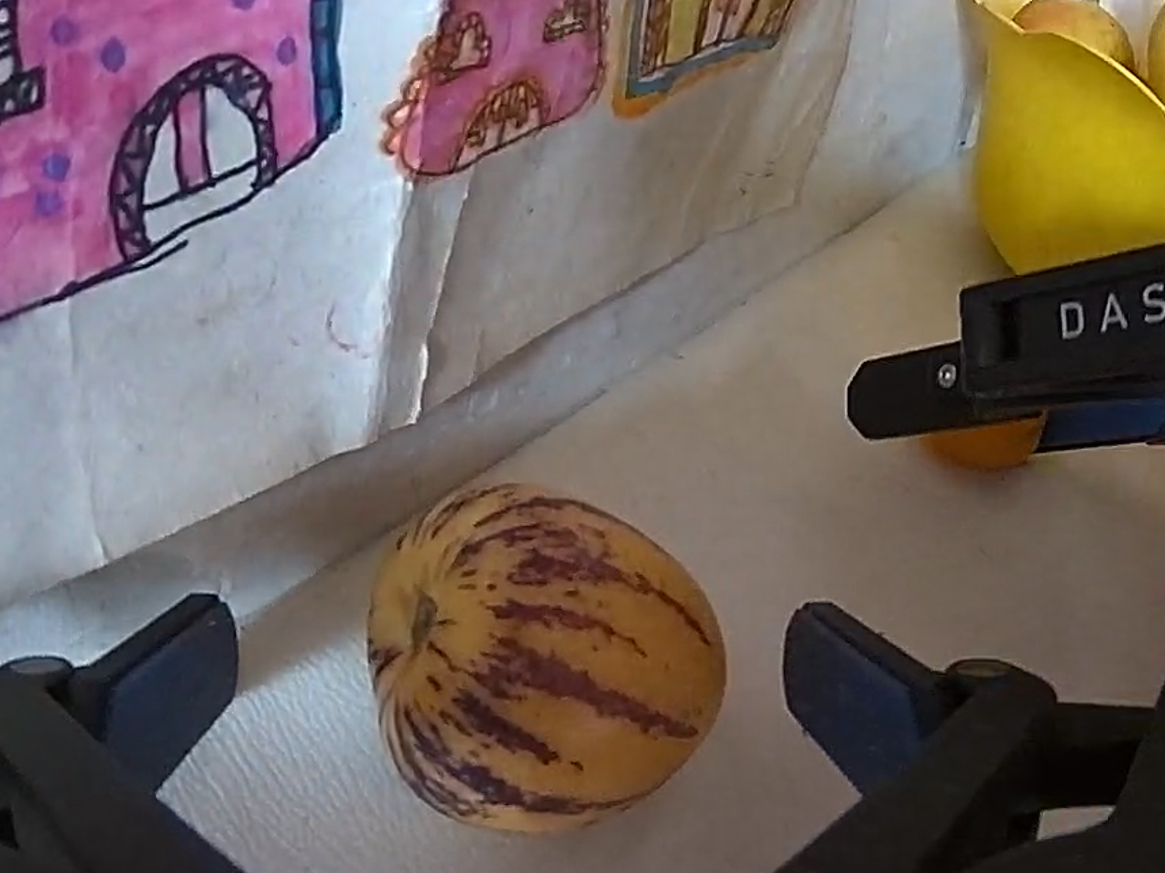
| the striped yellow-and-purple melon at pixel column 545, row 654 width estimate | 5.0 cm |
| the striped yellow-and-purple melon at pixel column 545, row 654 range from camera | 12.4 cm |
